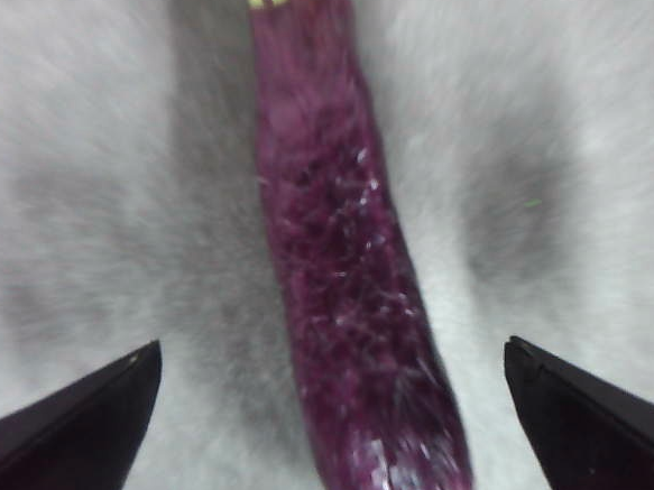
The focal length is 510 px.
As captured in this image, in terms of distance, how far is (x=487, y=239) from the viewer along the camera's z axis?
0.162 m

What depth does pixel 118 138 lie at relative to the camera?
0.506 ft

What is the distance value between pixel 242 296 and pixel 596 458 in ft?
0.334

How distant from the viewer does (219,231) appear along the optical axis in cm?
15.7

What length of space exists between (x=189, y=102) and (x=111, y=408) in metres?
0.092

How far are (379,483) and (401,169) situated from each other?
90 millimetres

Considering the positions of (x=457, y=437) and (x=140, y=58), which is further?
(x=140, y=58)

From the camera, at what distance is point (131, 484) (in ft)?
0.513

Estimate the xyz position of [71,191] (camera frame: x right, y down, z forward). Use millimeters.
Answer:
(-76, -16, 154)

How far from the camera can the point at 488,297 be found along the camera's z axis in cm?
16.2

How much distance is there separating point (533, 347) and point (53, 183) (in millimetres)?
141

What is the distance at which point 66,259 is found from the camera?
0.505 ft

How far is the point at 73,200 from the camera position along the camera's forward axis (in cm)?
15.4

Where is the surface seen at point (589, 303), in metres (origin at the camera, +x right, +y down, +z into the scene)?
(0.085, 0.019, 0.164)

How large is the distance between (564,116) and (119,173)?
13.9 cm

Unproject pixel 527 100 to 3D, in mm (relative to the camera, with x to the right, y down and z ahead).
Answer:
(63, -46, 162)

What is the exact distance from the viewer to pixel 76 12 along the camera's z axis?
0.502ft

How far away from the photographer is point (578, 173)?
0.163m

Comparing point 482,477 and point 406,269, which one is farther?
point 482,477

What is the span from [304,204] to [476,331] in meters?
0.073
